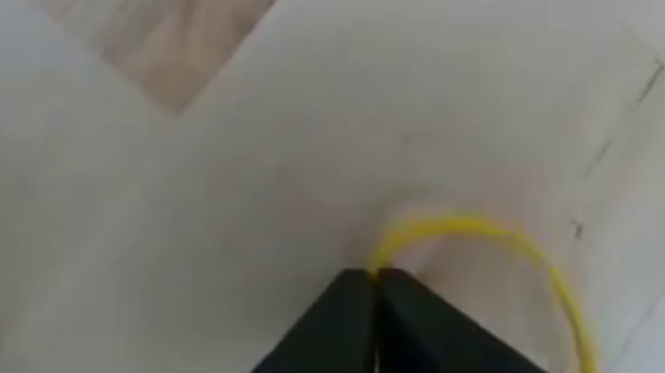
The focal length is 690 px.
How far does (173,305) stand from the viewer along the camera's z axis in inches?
3.90

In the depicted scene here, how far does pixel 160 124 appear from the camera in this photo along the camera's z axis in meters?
0.09

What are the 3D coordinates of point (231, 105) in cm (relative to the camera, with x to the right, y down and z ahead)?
(-1.4, -1.1, 9.4)

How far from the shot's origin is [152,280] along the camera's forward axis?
0.10 meters

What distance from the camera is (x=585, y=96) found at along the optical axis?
102 millimetres

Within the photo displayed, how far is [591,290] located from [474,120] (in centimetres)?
3.5

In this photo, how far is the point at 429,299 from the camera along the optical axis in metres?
0.09

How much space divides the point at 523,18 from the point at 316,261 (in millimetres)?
45

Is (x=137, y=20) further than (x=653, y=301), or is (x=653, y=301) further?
(x=653, y=301)

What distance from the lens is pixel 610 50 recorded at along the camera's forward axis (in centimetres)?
10.1

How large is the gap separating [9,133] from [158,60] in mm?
22

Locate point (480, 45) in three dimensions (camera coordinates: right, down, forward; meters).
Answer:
(0.021, -0.020, 0.098)

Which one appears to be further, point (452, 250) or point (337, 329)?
point (452, 250)

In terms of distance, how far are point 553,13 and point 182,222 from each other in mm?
60

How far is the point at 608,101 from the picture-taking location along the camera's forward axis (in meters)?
0.10

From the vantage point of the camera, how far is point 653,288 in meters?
0.11

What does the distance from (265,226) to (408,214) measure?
0.02 meters

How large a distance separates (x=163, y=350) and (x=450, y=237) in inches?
1.80

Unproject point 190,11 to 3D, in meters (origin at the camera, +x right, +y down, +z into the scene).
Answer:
(-0.019, -0.023, 0.090)

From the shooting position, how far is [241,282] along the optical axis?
100 mm
